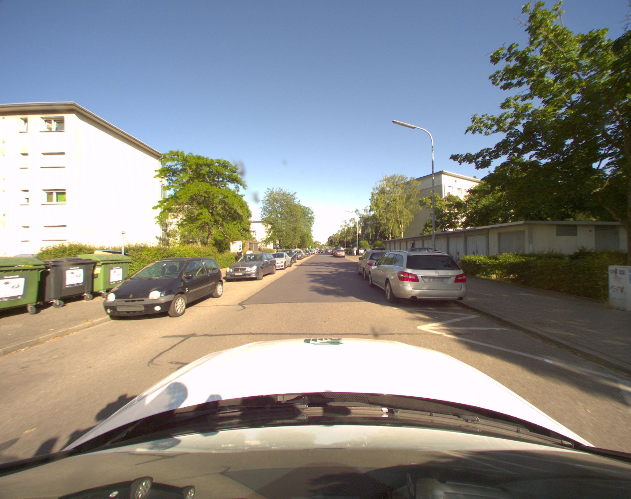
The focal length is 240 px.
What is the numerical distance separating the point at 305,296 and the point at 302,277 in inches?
214

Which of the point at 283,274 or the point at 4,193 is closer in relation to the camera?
the point at 283,274

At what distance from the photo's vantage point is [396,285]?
6193 mm

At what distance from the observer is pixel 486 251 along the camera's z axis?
17320mm

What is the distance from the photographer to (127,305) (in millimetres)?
5276

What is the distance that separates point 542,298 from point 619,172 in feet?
20.9

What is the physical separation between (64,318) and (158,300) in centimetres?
231

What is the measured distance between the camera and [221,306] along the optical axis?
6749mm

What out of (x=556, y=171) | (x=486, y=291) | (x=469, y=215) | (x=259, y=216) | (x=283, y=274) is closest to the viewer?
(x=486, y=291)

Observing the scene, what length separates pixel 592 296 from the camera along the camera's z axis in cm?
619

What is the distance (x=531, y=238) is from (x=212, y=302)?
16.5 meters

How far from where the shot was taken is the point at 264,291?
890cm

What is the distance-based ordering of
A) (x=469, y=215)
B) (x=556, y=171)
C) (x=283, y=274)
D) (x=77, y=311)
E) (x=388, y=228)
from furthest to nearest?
(x=388, y=228), (x=469, y=215), (x=283, y=274), (x=556, y=171), (x=77, y=311)

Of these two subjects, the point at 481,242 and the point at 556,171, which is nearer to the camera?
the point at 556,171

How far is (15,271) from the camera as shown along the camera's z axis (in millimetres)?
5566

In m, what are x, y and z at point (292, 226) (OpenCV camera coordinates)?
(-7.45, -5.92, 64.42)

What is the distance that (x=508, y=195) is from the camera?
11057 millimetres

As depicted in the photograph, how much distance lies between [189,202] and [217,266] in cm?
1919

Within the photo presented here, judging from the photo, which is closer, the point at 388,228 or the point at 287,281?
the point at 287,281

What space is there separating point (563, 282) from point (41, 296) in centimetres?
1437

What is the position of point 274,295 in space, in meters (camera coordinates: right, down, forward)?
(-1.54, 1.58, 7.93)

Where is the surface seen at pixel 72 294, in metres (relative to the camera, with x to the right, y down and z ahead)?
(-7.19, 1.32, 6.86)

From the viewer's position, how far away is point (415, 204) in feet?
174
